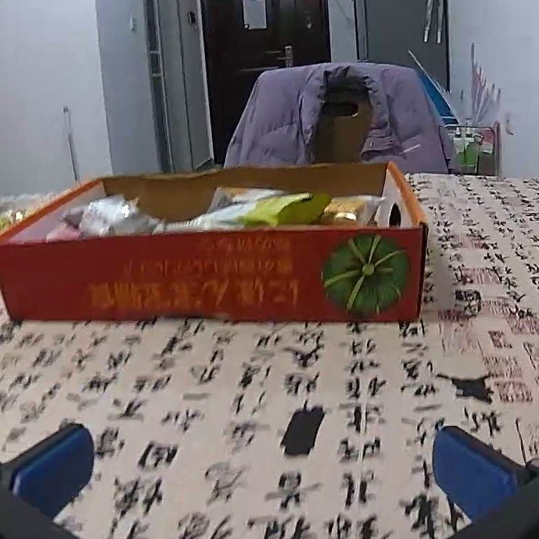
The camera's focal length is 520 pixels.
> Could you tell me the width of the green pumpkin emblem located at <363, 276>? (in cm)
about 5.8 centimeters
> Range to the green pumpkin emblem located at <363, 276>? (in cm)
about 33.9 centimeters
